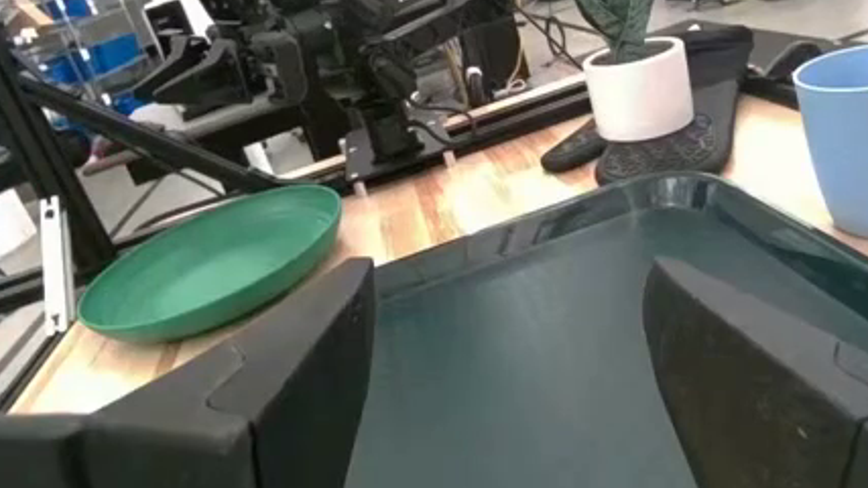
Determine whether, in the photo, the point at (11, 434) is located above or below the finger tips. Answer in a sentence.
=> In the photo, the point at (11, 434) is below the finger tips.
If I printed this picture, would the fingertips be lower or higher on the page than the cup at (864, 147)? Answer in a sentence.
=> In the picture, the fingertips appear lower than the cup at (864, 147).
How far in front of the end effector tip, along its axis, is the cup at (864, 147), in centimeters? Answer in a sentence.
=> The along-axis distance from the fingertips to the cup at (864, 147) works out to 27.5 centimeters.
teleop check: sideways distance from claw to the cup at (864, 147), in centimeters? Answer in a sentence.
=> The left-right offset of the cup at (864, 147) with respect to the end effector is 23.5 centimeters to the right.
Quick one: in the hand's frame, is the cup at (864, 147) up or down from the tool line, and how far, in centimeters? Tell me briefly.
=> Move 6.5 centimeters down.
